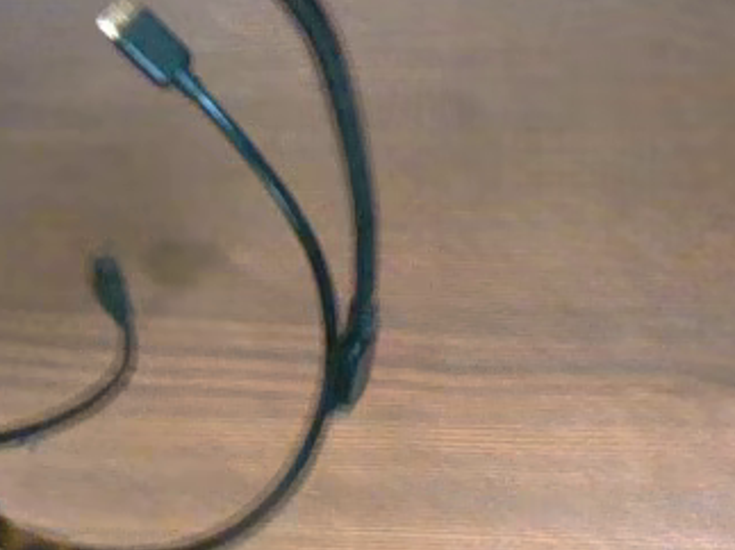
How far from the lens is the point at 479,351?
367 millimetres

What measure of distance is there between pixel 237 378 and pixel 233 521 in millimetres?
69

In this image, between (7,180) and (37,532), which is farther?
(7,180)

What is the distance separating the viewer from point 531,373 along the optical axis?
0.362m

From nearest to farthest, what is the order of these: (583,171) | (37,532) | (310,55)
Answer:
1. (37,532)
2. (583,171)
3. (310,55)

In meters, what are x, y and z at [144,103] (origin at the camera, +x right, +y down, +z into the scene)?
(-0.128, -0.098, 0.429)

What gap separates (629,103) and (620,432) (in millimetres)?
184

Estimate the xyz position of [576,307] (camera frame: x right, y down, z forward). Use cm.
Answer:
(10.6, 1.7, 37.3)

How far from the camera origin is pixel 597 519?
1.102 feet

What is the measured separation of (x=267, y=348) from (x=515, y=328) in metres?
0.125

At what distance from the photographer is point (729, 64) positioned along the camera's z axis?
421 millimetres

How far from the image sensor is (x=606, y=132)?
40.8cm

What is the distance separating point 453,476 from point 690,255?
167 millimetres

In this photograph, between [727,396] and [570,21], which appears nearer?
[727,396]

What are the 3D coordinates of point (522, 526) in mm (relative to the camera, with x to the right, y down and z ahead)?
(72, 117, 336)

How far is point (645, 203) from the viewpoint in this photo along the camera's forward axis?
1.286 feet

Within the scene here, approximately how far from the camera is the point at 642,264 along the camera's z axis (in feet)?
1.246

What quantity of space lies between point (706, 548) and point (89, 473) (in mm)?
292

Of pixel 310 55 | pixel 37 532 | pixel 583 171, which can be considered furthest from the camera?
pixel 310 55

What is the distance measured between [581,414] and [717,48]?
22.9 cm

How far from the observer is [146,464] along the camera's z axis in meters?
0.354

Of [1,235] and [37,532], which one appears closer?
[37,532]

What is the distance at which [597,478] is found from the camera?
0.342 meters
